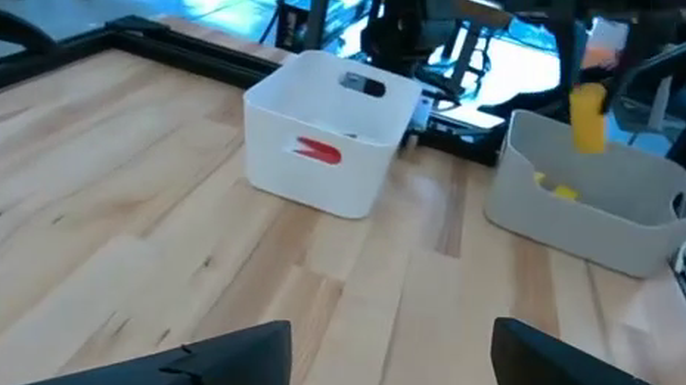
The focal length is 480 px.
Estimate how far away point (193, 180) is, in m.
0.441
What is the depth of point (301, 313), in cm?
34.6
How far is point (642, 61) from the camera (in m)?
0.396
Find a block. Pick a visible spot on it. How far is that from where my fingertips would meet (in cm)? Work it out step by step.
Where the fingertips would meet: at (393, 341), depth ≈ 11.0 cm
Block: at (586, 120), depth ≈ 43.6 cm
Ahead = object depth − fingertip depth = 43.6 − 11.0 = 32.6 cm
Right of the fingertips ≈ 20.8 cm
Down from the fingertips ≈ -14.6 cm
Distance = √(ahead² + right² + down²) = √(32.6² + 20.8² + (-14.6)²) = 41.3 cm
